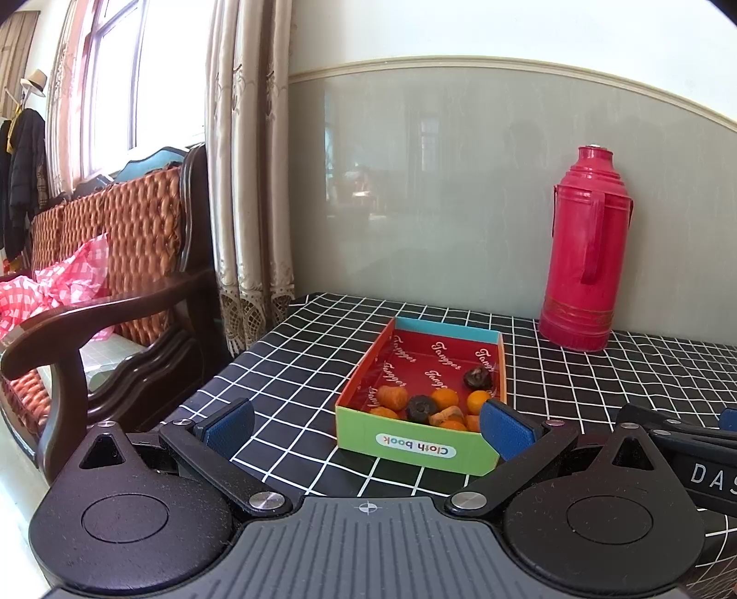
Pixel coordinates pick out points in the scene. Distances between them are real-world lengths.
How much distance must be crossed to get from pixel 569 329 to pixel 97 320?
84.8 cm

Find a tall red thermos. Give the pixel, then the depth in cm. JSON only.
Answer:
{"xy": [585, 251], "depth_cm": 45.9}

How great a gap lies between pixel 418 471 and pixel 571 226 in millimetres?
452

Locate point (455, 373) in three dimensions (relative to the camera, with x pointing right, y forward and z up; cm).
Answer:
(12.6, 47.9, -8.1)

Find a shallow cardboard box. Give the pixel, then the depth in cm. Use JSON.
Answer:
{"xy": [417, 445], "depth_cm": 30.9}

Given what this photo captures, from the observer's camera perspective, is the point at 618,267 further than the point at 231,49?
No

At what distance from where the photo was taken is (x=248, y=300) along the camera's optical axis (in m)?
0.72

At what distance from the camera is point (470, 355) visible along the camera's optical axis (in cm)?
50.6

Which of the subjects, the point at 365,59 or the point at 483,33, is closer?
the point at 483,33

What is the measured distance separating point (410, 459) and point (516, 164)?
1.927ft

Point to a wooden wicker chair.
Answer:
(115, 295)

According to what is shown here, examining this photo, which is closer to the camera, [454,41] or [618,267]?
[618,267]

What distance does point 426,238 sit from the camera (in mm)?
715

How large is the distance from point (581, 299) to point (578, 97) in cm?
42.3

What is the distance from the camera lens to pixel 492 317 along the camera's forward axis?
0.67m

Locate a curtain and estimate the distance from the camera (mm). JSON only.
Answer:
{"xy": [244, 184], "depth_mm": 645}

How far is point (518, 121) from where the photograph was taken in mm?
564

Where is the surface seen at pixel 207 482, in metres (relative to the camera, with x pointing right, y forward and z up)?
(-0.036, 0.065, -0.037)

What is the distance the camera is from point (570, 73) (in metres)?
0.48

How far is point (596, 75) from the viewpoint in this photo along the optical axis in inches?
17.92

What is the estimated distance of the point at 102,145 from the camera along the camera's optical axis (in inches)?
43.21
